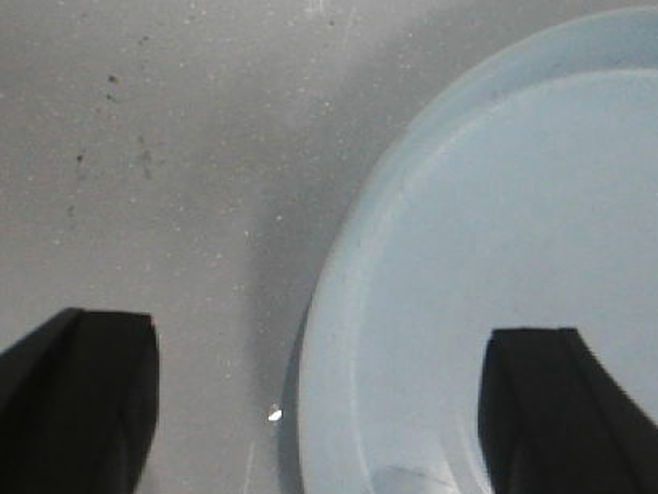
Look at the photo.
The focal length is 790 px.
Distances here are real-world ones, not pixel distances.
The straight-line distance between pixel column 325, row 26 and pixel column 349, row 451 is 107 mm.
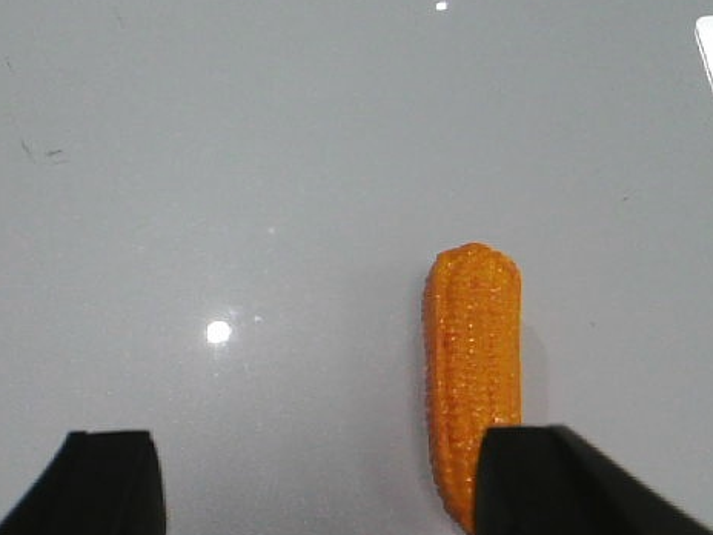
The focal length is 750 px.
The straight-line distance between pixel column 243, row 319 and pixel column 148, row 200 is 109 mm.
